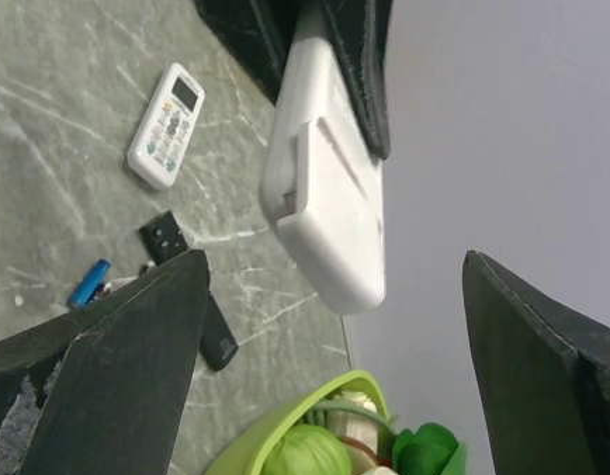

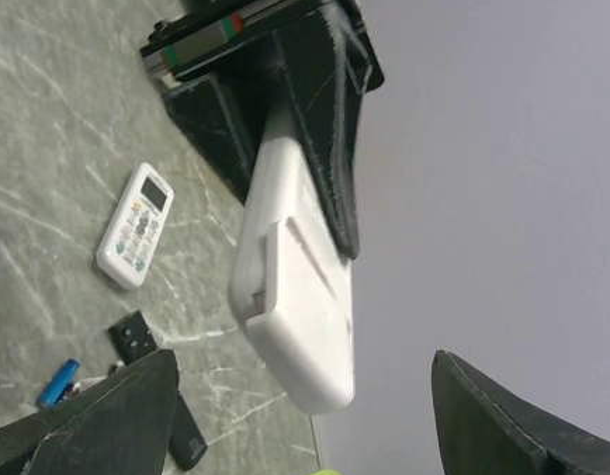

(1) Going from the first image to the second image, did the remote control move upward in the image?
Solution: no
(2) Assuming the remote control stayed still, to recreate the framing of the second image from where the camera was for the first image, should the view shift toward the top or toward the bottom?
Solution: toward the top
